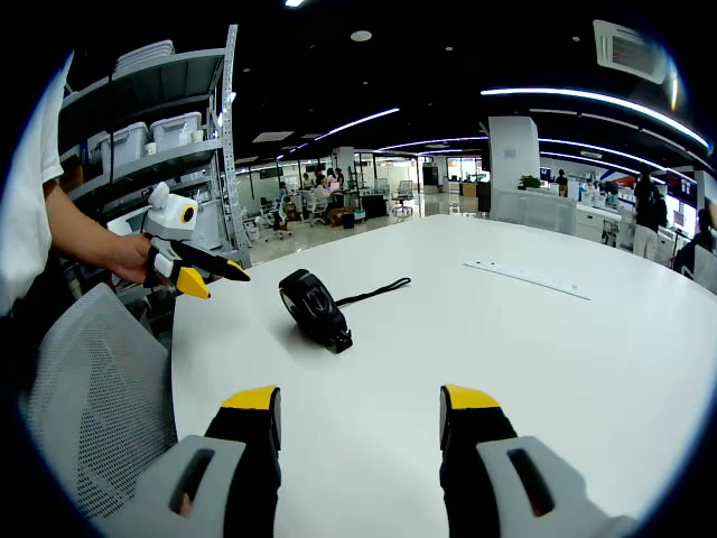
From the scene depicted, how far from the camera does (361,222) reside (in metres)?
4.580

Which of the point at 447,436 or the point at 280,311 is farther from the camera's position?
the point at 280,311

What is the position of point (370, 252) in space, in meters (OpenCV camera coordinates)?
(0.020, -0.063, 0.628)

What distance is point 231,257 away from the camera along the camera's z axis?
3.161 feet

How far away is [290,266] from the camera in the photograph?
1.942ft

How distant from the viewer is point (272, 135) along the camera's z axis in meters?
4.337

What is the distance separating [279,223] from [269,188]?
1.394 m

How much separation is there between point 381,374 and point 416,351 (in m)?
0.054

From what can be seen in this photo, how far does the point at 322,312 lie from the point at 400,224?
74.6 cm

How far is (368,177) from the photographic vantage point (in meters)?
5.163

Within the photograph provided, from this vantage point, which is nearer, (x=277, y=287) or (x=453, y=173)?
(x=277, y=287)

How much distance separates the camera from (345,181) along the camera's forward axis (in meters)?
5.090

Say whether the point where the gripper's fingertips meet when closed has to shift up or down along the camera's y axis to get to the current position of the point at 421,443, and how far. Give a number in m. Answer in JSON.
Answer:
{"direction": "down", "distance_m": 0.074}

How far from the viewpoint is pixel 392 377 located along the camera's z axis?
0.230 metres

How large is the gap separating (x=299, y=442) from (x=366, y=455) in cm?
5.9

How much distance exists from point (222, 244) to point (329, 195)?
3.904m

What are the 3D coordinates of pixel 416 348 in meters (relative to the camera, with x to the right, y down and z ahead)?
(0.064, 0.086, 0.269)

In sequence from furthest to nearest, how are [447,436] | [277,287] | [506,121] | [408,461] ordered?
[506,121] > [277,287] > [408,461] > [447,436]

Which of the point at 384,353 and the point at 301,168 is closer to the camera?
the point at 384,353

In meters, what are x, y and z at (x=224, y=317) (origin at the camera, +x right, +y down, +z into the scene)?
(-0.248, 0.075, 0.370)

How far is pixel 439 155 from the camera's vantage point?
16.048 feet

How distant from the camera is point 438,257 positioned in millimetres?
551

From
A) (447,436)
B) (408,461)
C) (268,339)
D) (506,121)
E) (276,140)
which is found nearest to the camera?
(447,436)

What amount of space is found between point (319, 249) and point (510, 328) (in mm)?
570

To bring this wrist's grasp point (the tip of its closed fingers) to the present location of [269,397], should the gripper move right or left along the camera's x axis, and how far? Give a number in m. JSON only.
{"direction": "left", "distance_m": 0.047}

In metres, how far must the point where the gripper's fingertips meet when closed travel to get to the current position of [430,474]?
0.098

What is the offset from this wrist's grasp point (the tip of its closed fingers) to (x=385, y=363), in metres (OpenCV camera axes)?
(0.022, 0.035, 0.125)
